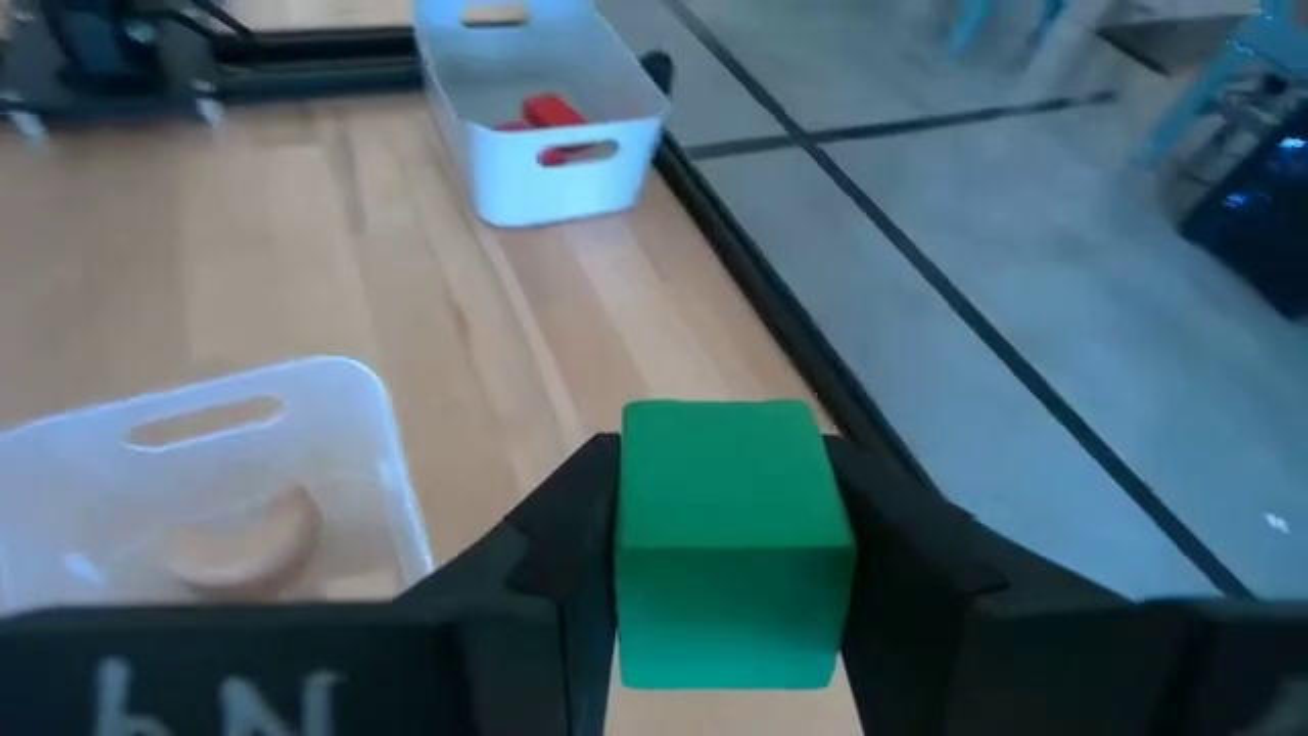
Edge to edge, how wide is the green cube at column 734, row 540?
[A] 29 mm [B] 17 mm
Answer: A
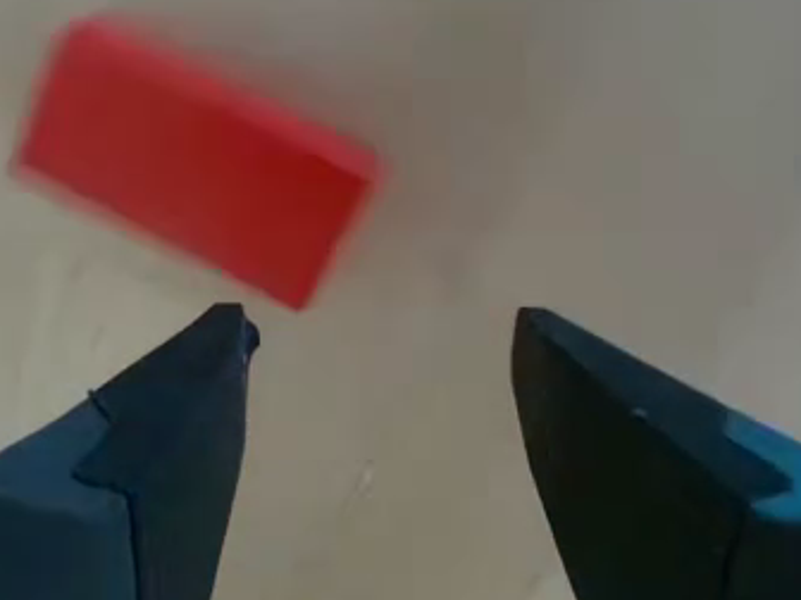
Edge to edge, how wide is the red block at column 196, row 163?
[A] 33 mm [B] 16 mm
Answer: A
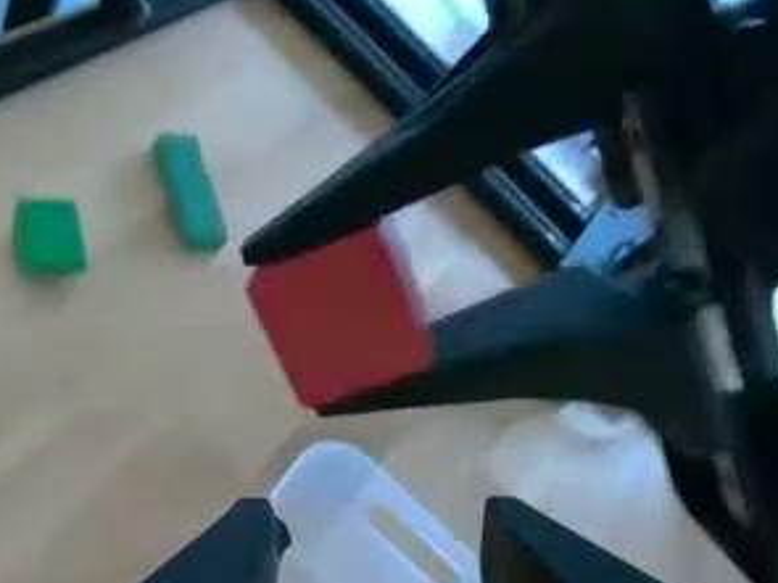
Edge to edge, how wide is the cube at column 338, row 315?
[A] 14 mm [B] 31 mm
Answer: B
